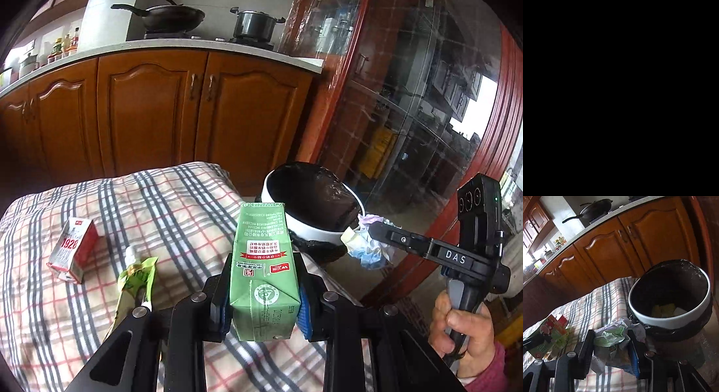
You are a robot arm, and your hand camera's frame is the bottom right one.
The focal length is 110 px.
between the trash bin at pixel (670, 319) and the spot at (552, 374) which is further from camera The trash bin at pixel (670, 319)
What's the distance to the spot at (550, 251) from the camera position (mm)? Approximately 1513 mm
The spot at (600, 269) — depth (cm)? Approximately 98.2 cm
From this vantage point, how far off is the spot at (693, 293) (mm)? Approximately 286 mm
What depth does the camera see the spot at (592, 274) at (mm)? Approximately 1038 mm
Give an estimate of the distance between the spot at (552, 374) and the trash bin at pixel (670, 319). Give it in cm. Approximately 17.7 cm
